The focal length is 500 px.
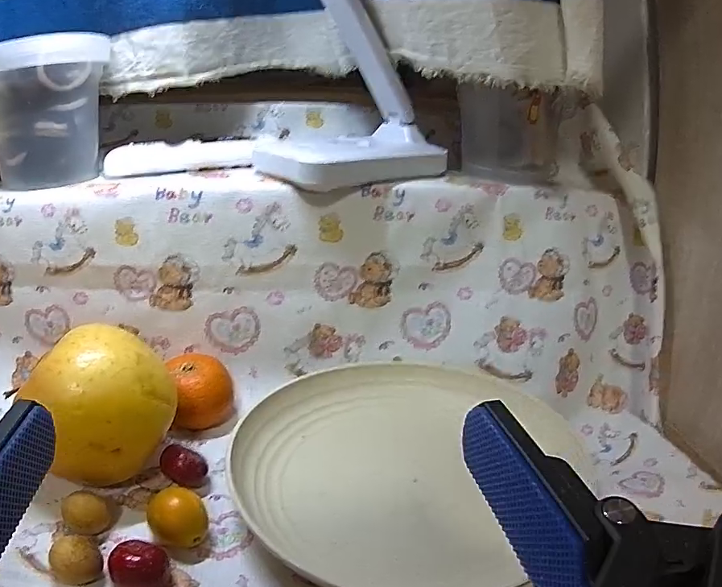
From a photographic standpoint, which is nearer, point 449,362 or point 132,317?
point 132,317

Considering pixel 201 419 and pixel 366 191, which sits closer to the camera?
pixel 201 419

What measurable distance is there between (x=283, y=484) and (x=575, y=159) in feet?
1.16

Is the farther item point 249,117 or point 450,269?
point 249,117

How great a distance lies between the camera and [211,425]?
0.943 ft

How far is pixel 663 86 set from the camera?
1.032 ft

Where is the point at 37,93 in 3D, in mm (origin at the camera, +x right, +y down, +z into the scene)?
(-207, -132, 253)

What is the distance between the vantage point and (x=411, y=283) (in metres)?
0.34

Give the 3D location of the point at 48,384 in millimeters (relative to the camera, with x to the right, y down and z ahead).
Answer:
(-140, 45, 190)

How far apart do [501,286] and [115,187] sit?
0.27 meters

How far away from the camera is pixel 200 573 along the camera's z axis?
187 millimetres

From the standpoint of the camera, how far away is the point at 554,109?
1.113 ft

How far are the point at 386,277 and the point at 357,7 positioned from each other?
0.18 m

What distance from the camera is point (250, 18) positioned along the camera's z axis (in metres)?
0.34

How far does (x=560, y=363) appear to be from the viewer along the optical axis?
336 mm

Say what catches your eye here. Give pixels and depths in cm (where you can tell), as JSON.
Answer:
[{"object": "lit white desk lamp", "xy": [353, 156], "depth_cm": 29.9}, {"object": "big yellow fruit", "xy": [103, 403], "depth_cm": 19.7}, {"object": "lidded clear tub", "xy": [42, 113]}, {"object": "cream plate", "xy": [364, 442], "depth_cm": 28.7}]

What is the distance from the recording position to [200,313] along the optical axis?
312mm

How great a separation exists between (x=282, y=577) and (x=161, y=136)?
35.0 centimetres
